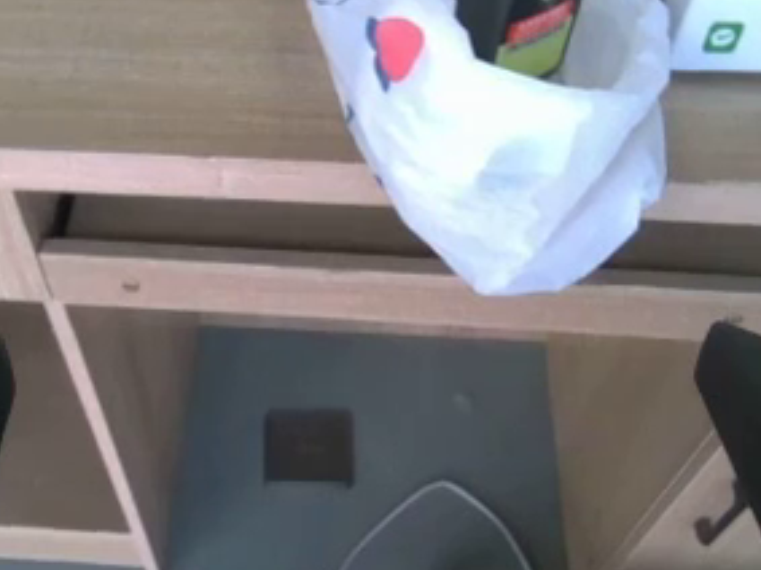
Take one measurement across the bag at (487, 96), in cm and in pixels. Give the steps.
Real size ≈ 13.9 cm
Endpoints: (342, 96), (657, 96)
Size in pixels = 657 - 342 = 315 px
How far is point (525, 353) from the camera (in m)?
1.238
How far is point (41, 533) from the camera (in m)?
0.992
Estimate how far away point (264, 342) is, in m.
1.253
